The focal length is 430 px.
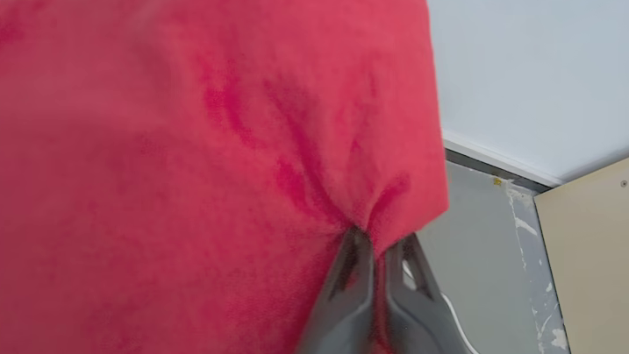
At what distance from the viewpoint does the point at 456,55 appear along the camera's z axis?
0.61m

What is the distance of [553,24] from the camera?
1.781ft

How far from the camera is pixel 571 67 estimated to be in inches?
23.62

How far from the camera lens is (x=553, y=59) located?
595mm

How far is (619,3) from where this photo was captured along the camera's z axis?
50.1 cm

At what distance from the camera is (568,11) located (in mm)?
524
